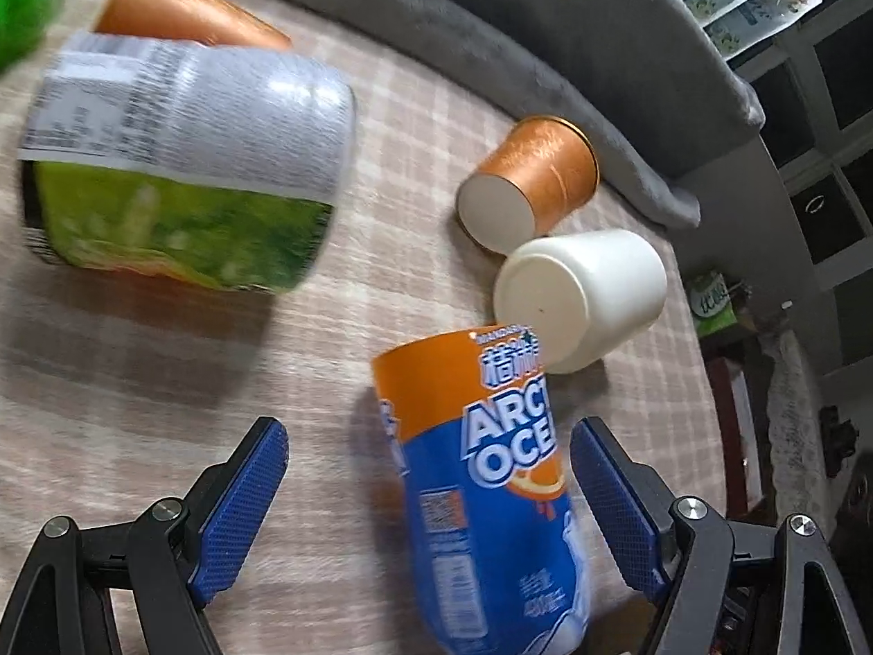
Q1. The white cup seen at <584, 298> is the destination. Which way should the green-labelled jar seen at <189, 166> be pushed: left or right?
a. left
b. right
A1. b

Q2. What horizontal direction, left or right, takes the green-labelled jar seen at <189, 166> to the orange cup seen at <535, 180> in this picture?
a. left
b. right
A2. b

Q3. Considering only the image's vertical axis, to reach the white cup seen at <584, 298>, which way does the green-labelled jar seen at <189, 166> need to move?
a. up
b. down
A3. b

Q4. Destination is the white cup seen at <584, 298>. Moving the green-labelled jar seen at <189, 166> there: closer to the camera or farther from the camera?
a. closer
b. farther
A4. b

